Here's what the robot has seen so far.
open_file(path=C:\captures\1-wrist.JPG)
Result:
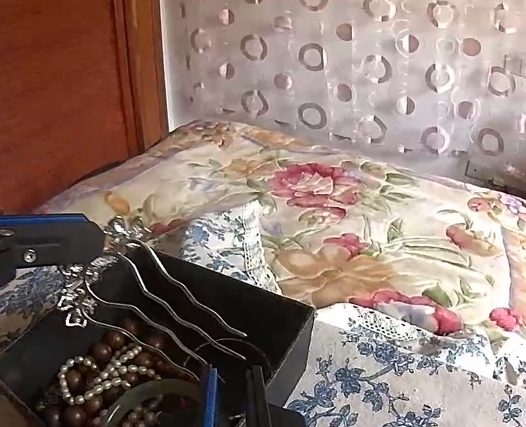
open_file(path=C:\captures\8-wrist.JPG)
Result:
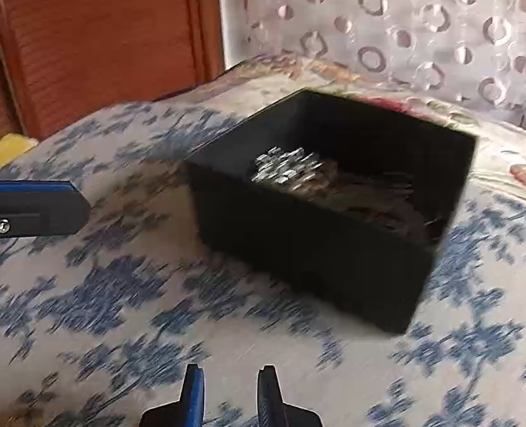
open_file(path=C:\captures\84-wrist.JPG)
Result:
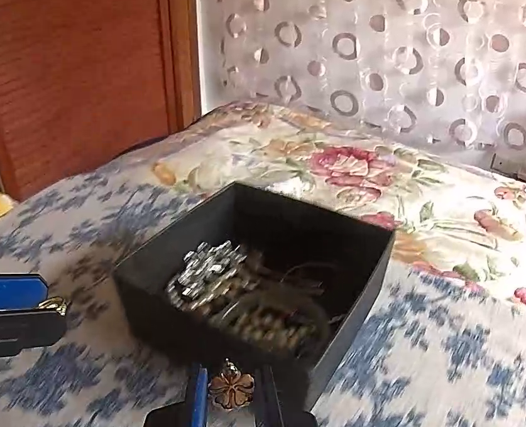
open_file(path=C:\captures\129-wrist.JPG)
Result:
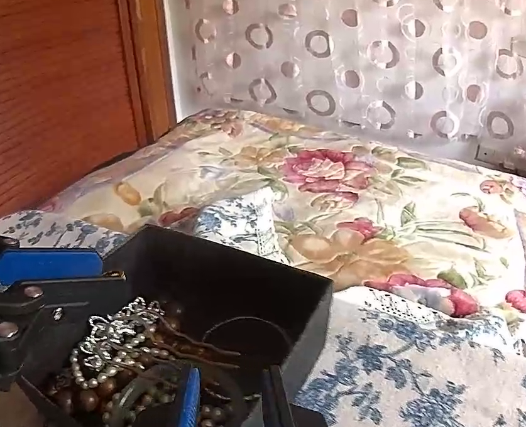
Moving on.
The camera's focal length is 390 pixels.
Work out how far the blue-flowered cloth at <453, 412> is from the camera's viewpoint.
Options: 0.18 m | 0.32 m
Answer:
0.18 m
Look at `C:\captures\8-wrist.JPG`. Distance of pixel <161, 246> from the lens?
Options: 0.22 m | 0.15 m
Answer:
0.22 m
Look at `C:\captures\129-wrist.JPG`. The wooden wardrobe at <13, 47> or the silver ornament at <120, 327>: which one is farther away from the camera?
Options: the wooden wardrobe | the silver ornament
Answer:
the wooden wardrobe
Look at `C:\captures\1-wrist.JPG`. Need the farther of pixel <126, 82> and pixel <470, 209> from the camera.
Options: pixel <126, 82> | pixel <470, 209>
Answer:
pixel <126, 82>
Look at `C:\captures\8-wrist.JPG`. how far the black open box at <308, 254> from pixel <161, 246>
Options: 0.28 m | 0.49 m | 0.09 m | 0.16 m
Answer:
0.09 m
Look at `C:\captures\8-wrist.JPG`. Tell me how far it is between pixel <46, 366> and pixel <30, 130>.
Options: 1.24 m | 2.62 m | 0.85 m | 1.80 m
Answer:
0.85 m
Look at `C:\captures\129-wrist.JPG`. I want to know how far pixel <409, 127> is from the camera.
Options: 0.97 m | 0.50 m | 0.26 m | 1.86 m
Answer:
1.86 m
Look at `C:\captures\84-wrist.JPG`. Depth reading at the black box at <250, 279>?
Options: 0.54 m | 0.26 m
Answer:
0.26 m
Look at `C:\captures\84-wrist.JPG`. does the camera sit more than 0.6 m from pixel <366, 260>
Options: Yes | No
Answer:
No
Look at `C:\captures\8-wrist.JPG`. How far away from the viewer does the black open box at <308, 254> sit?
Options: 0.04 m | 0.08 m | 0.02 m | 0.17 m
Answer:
0.17 m
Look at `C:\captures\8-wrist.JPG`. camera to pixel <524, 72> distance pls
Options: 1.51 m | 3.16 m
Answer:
1.51 m
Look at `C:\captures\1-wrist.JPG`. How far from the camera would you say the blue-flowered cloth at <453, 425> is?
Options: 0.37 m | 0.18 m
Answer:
0.18 m
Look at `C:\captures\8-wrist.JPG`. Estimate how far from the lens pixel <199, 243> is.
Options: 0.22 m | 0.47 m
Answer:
0.22 m
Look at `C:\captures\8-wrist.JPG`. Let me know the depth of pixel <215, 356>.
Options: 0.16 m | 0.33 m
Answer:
0.16 m
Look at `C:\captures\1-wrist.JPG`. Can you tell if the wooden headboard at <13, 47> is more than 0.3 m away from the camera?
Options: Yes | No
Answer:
Yes
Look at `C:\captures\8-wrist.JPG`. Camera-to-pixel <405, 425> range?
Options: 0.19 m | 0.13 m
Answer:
0.13 m
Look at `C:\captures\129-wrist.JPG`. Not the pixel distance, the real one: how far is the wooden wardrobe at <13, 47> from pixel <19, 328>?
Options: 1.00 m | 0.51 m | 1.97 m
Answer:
1.00 m
